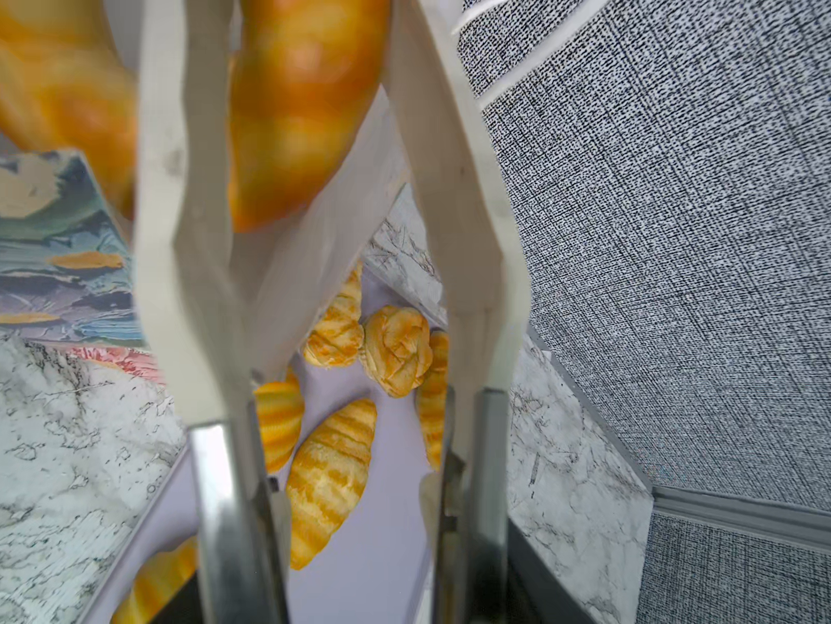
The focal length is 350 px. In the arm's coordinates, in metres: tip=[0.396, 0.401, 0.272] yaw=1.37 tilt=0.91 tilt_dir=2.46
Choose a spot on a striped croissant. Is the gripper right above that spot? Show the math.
Striped croissant: pixel (329, 471)
Spot straight below the gripper: (371, 499)
Error right in the image: about 0.080 m, after correcting for the viewing angle (in raw pixels, the point is left of the landing spot)
Error up in the image: about -0.018 m, after correcting for the viewing angle (in raw pixels, the point is above the landing spot)
Image right, in the arm's axes = (cos(yaw), sin(yaw)) = (cos(1.37), sin(1.37)) = (0.199, 0.980)
Image up, in the arm's axes = (-sin(yaw), cos(yaw)) = (-0.980, 0.199)
Move = error right * image right + error up * image up = 0.080 * (0.199, 0.980) + (-0.018) * (-0.980, 0.199) = (0.034, 0.075) m
New position = tip + move = (0.396, 0.401) + (0.034, 0.075) = (0.430, 0.476) m
Length of the move = sqrt(0.034^2 + 0.075^2) = 0.082 m
Lined up (within 0.02 m)? 0.082 >= 0.02, so no
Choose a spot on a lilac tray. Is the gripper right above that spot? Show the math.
Lilac tray: pixel (360, 581)
Spot straight below the gripper: (371, 499)
Error right in the image: about 0.137 m, after correcting for the viewing angle (in raw pixels, the point is left of the landing spot)
Error up in the image: about -0.116 m
Image right, in the arm's axes = (cos(yaw), sin(yaw)) = (cos(1.37), sin(1.37)) = (0.199, 0.980)
Image up, in the arm's axes = (-sin(yaw), cos(yaw)) = (-0.980, 0.199)
Move = error right * image right + error up * image up = 0.137 * (0.199, 0.980) + (-0.116) * (-0.980, 0.199) = (0.141, 0.111) m
New position = tip + move = (0.396, 0.401) + (0.141, 0.111) = (0.537, 0.512) m
Length of the move = sqrt(0.141^2 + 0.111^2) = 0.179 m
Lined up (within 0.02 m)? 0.179 >= 0.02, so no
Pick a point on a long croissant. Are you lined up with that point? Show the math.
Long croissant: pixel (429, 397)
Spot straight below the gripper: (371, 499)
Error right in the image: about 0.203 m
Error up in the image: about 0.042 m
Image right, in the arm's axes = (cos(yaw), sin(yaw)) = (cos(1.37), sin(1.37)) = (0.199, 0.980)
Image up, in the arm's axes = (-sin(yaw), cos(yaw)) = (-0.980, 0.199)
Move = error right * image right + error up * image up = 0.203 * (0.199, 0.980) + 0.042 * (-0.980, 0.199) = (-0.001, 0.207) m
New position = tip + move = (0.396, 0.401) + (-0.001, 0.207) = (0.395, 0.608) m
Length of the move = sqrt((-0.001)^2 + 0.207^2) = 0.207 m
Lined up (within 0.02 m)? 0.207 >= 0.02, so no
